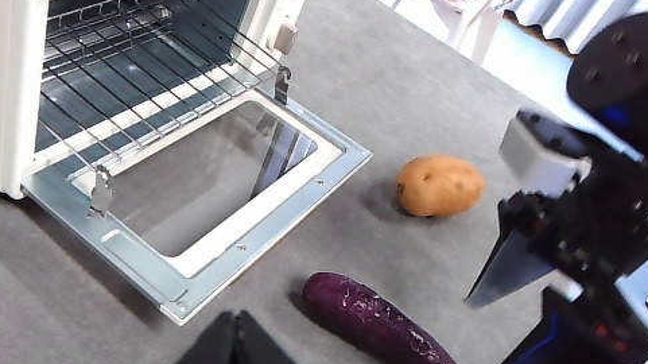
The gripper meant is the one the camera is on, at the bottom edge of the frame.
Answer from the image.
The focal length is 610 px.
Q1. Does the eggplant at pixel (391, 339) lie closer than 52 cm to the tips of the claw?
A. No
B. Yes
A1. B.

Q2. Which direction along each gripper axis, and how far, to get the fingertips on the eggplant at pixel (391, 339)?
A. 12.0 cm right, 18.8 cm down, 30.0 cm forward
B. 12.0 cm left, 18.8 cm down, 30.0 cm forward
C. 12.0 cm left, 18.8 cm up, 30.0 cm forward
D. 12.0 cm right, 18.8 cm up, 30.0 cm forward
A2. A.

